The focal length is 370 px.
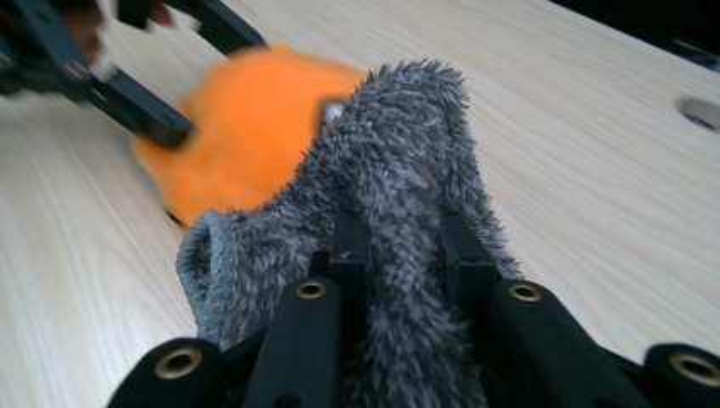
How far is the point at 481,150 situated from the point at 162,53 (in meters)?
0.30

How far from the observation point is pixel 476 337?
0.08 meters

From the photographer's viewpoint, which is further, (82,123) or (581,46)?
(581,46)

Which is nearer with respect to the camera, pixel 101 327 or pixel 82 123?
pixel 101 327

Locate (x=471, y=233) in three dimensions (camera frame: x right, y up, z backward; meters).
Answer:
(0.026, -0.007, -0.086)

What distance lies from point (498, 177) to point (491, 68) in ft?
0.47

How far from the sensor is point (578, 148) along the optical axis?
289mm

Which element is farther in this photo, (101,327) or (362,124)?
(101,327)

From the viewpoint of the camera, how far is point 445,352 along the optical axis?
0.249ft

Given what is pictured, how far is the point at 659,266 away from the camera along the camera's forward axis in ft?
0.74

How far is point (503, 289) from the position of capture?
7.1cm

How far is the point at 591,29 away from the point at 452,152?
1.412 ft

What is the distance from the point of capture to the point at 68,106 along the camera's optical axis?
0.29m

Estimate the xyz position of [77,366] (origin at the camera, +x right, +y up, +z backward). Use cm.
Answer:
(-13.4, -7.7, -17.4)

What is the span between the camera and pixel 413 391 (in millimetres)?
73

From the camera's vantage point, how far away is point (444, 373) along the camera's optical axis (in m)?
0.07

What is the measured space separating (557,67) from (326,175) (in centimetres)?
35.4

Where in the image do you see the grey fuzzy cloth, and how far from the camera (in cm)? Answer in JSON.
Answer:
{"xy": [408, 160], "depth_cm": 9.4}
